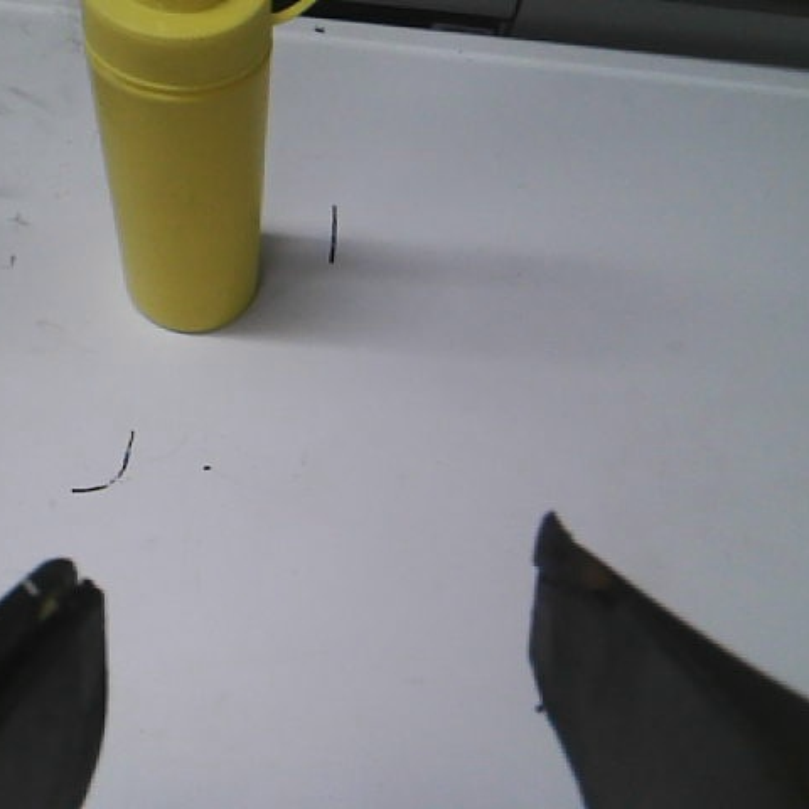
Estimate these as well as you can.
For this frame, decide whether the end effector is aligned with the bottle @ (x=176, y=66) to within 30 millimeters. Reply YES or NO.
NO.

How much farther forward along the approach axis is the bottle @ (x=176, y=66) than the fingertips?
The axial distance from the jaws to the bottle @ (x=176, y=66) is 17.8 centimeters.

